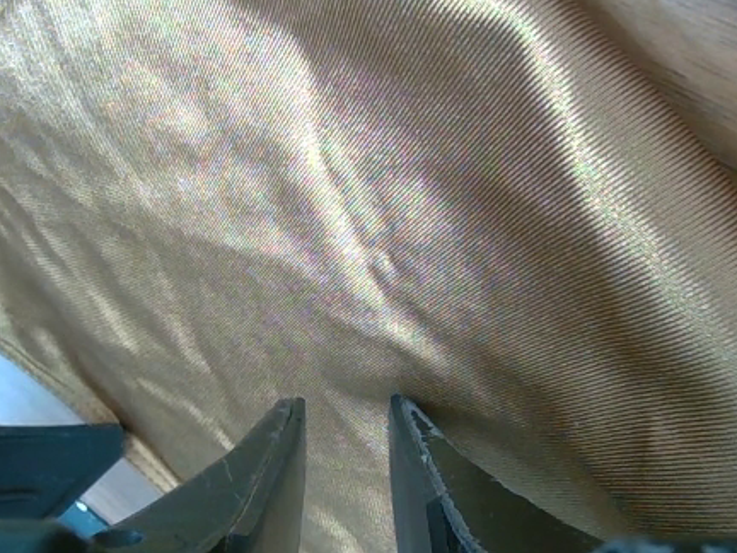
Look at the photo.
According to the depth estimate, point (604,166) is 0.092 m from the camera.
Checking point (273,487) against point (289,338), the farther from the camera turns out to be point (289,338).
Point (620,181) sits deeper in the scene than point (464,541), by 0.022 m.
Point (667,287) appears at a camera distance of 0.095 m.
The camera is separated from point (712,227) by 0.090 m.
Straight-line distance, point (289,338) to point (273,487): 0.068 m.
